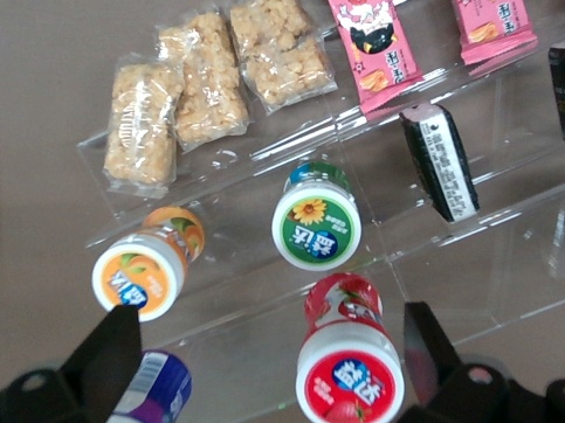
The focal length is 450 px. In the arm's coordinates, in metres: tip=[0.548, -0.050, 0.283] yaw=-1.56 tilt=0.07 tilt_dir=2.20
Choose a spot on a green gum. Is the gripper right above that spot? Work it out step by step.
Green gum: at (317, 226)
Spot straight below the gripper: (300, 207)
Gap right in the picture ≈ 0.010 m
Gap up in the picture ≈ -0.012 m
Picture right, in the arm's axes = (cos(yaw), sin(yaw)) = (cos(-1.56), sin(-1.56)) = (0.011, -1.000)
Picture up, in the arm's axes = (-sin(yaw), cos(yaw)) = (1.000, 0.011)
Move = gap right × picture right + gap up × picture up = 0.010 × (0.011, -1.000) + (-0.012) × (1.000, 0.011) = (-0.012, -0.010) m
Target = tip + move = (0.548, -0.050) + (-0.012, -0.010) = (0.536, -0.060) m
Distance to move = √((-0.012)² + (-0.010)²) = 0.016 m
Lined up (within 0.02 m)? 0.016 < 0.02, so yes
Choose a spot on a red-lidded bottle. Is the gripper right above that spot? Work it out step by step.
Red-lidded bottle: at (350, 372)
Spot straight below the gripper: (300, 207)
Gap right in the picture ≈ 0.027 m
Gap up in the picture ≈ -0.067 m
Picture right, in the arm's axes = (cos(yaw), sin(yaw)) = (cos(-1.56), sin(-1.56)) = (0.011, -1.000)
Picture up, in the arm's axes = (-sin(yaw), cos(yaw)) = (1.000, 0.011)
Move = gap right × picture right + gap up × picture up = 0.027 × (0.011, -1.000) + (-0.067) × (1.000, 0.011) = (-0.067, -0.028) m
Target = tip + move = (0.548, -0.050) + (-0.067, -0.028) = (0.481, -0.078) m
Distance to move = √((-0.067)² + (-0.028)²) = 0.073 m
Lined up (within 0.02 m)? 0.073 ≥ 0.02, so no
